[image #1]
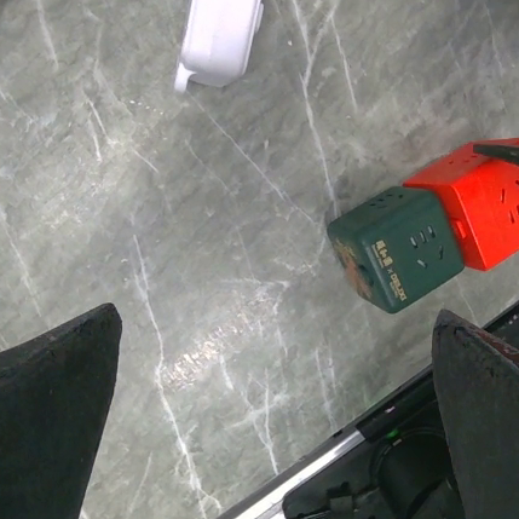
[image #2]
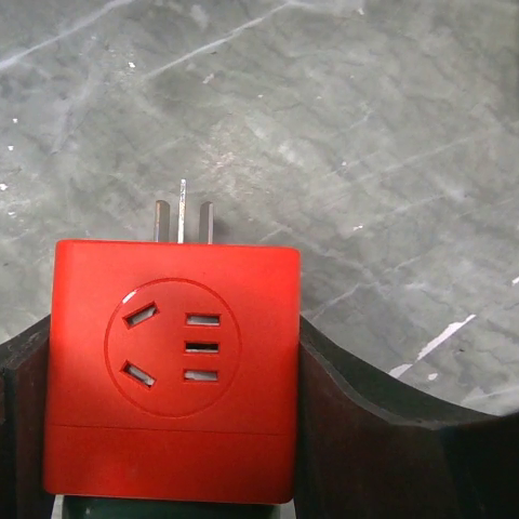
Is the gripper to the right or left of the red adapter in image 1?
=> left
